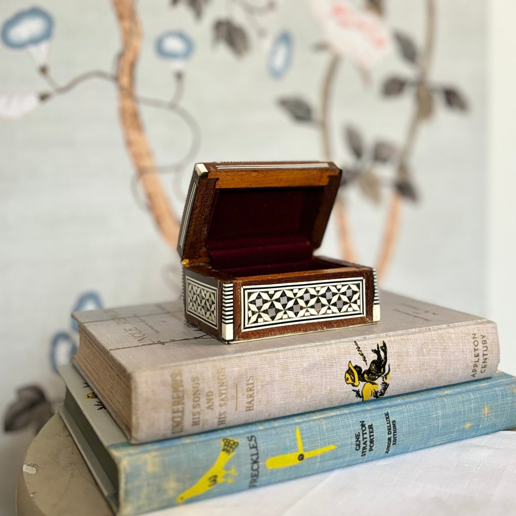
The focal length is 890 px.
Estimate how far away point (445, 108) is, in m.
0.698
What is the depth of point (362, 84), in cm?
66.2
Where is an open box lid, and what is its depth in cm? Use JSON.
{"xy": [256, 212], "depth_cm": 46.9}
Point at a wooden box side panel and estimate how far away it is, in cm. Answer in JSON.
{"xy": [305, 303], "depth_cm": 43.1}
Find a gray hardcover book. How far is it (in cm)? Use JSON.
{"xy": [274, 369], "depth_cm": 40.1}
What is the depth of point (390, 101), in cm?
67.5
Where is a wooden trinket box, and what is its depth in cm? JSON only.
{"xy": [267, 253], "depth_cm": 47.8}
